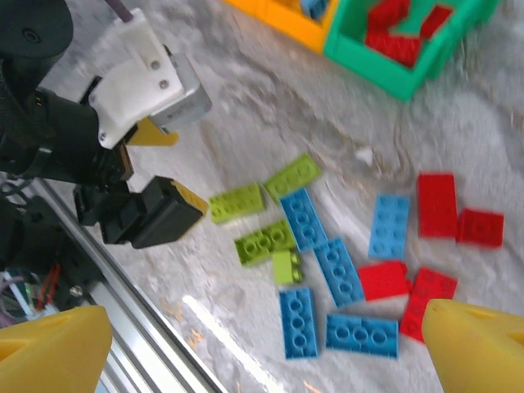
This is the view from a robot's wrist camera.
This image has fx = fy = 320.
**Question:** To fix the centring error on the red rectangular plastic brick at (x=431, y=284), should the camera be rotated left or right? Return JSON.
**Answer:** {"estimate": "right"}

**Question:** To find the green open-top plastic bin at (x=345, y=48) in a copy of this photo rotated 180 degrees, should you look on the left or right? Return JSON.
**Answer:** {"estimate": "left"}

